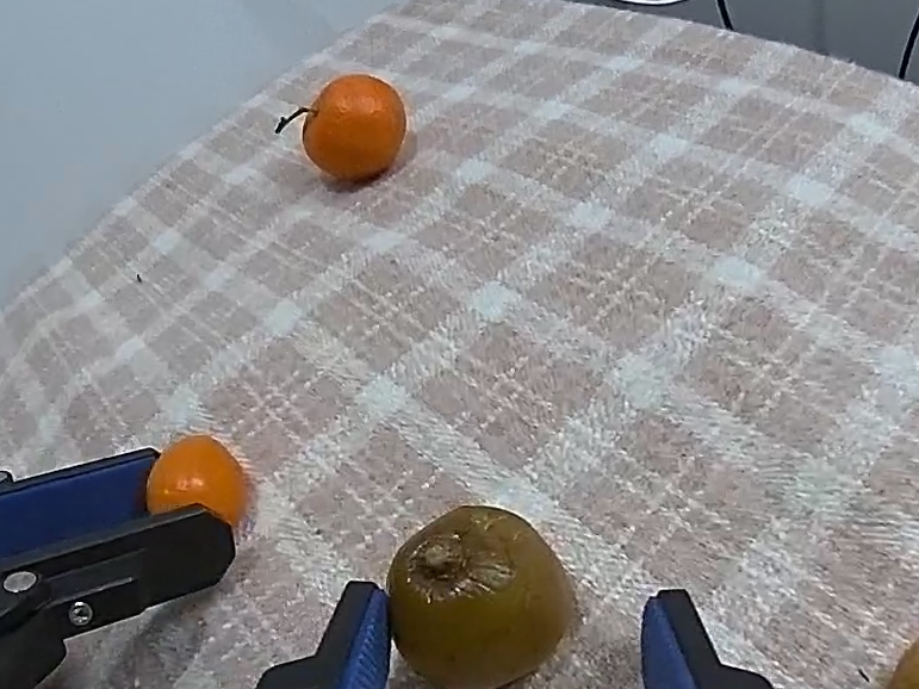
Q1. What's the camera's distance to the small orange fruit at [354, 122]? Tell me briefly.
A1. The small orange fruit at [354, 122] sits about 22.5 centimetres away.

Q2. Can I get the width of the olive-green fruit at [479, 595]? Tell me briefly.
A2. Somewhere near 3.1 centimetres.

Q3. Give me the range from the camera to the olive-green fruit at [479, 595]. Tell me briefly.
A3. Around 11.5 centimetres.

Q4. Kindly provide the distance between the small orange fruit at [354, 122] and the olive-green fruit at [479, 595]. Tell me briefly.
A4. 17.4 centimetres or so.

